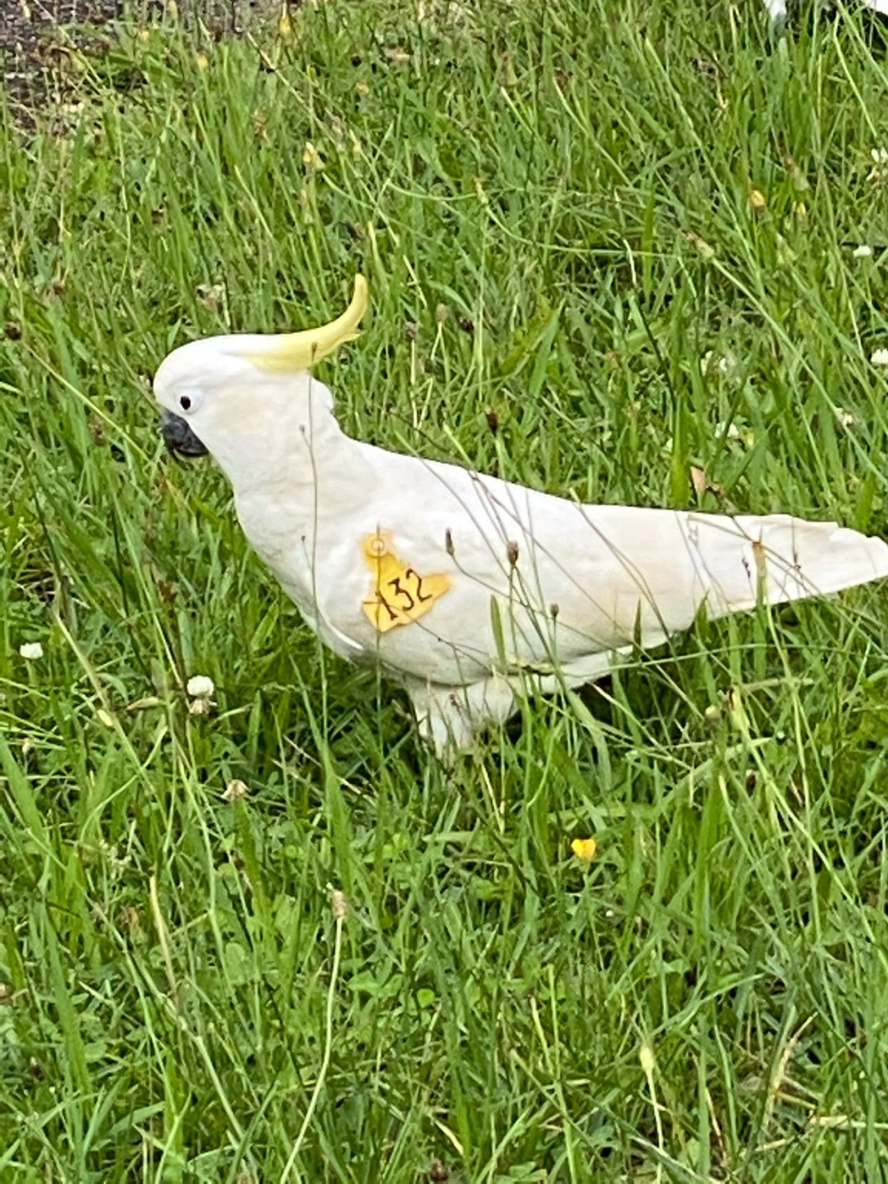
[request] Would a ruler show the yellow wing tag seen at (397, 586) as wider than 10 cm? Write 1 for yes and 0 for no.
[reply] 0
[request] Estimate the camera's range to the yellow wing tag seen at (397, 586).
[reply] ~1512 mm
